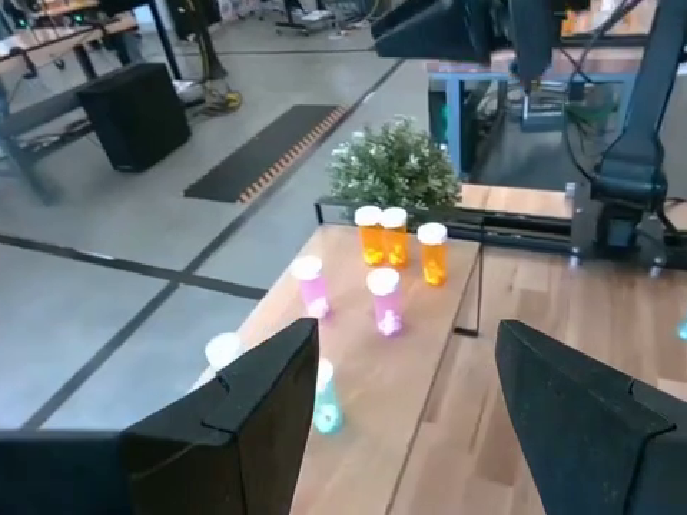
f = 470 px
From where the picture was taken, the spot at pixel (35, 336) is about 207.0 centimetres away.
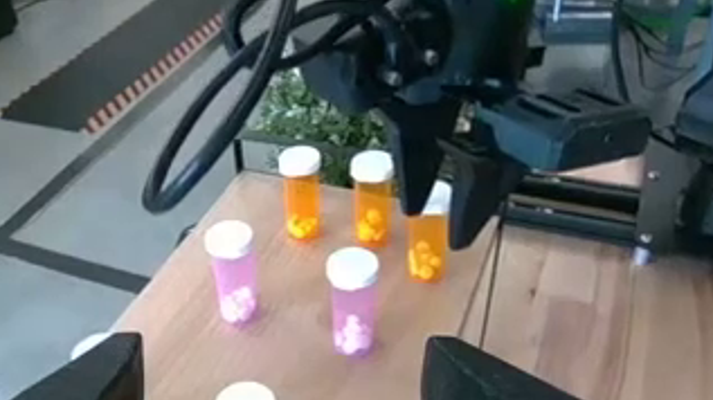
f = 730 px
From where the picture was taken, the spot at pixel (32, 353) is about 171.2 centimetres away.
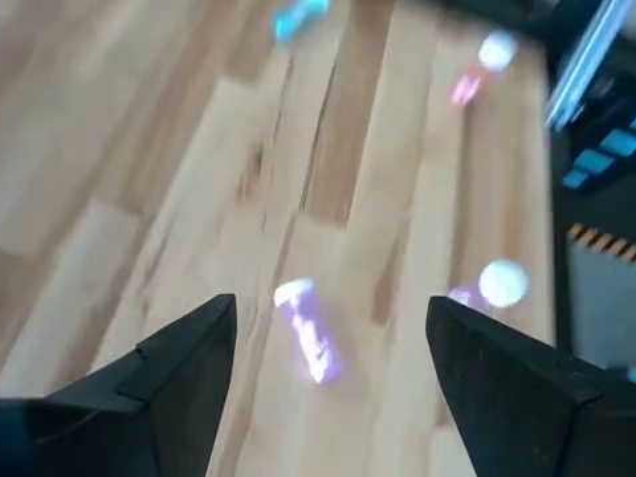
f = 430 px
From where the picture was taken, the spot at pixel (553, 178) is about 41.8 centimetres away.
